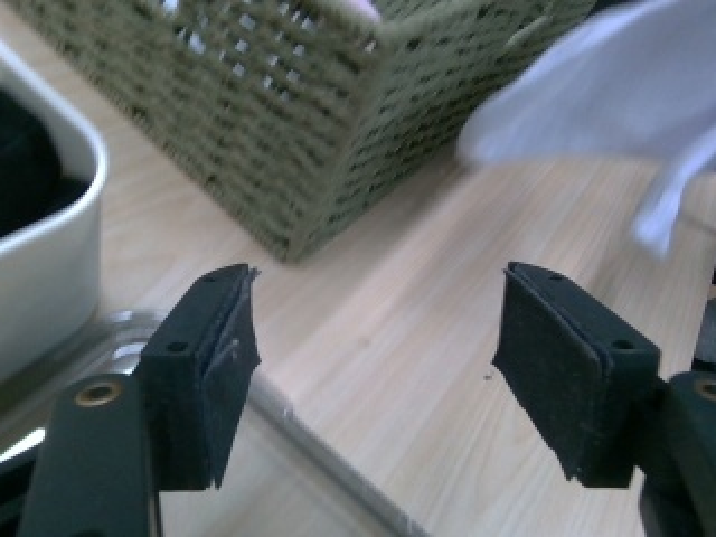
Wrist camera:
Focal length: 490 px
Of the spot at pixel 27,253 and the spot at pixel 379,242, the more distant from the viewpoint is the spot at pixel 379,242.
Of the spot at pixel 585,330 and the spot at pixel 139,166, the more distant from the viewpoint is the spot at pixel 139,166.
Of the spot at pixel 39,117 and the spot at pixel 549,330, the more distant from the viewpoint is the spot at pixel 39,117.
